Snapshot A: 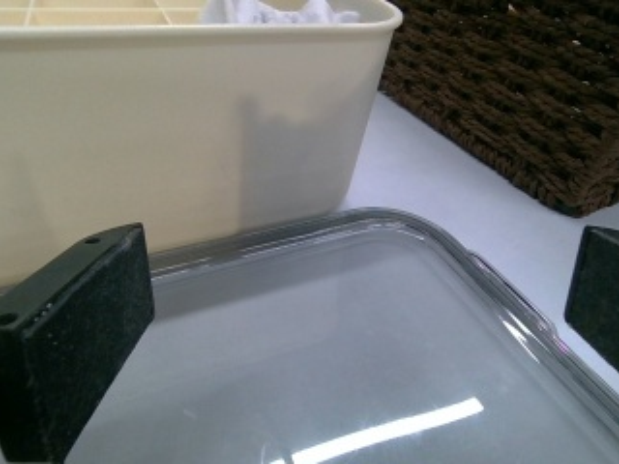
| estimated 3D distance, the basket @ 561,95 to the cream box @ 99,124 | 7 in. |
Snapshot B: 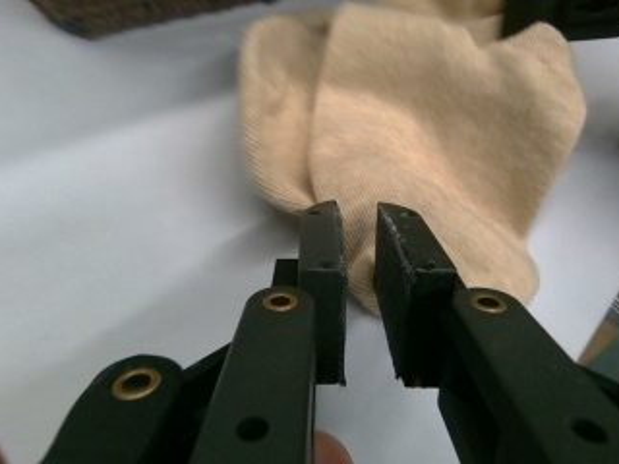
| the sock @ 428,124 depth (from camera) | 5 in. |
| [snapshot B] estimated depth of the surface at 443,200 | 4 in. |
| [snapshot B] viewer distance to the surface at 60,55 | 5 in. |
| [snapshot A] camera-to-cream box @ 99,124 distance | 4 in. |
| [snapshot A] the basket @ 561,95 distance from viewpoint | 7 in. |
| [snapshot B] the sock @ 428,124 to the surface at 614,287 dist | 3 in. |
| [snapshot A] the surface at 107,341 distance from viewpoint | 3 in. |
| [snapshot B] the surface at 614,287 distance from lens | 6 in. |
